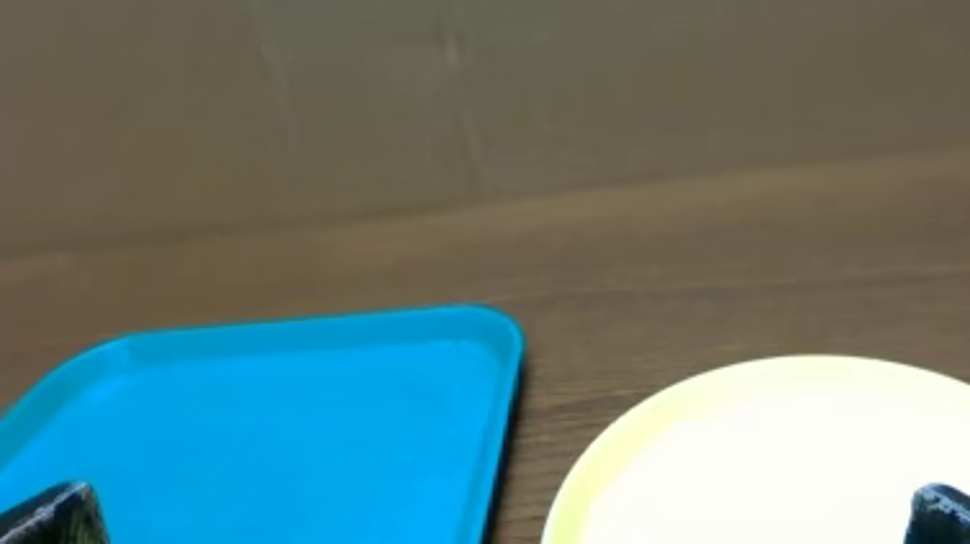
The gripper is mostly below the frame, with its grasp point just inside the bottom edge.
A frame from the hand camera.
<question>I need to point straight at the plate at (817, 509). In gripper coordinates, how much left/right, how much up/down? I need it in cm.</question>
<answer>right: 11.5 cm, then down: 15.1 cm</answer>
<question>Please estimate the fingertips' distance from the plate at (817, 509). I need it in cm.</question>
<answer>25.0 cm</answer>
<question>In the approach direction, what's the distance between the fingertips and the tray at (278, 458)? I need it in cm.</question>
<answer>25.0 cm</answer>
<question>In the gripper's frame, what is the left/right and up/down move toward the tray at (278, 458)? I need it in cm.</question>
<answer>left: 11.1 cm, then down: 20.3 cm</answer>
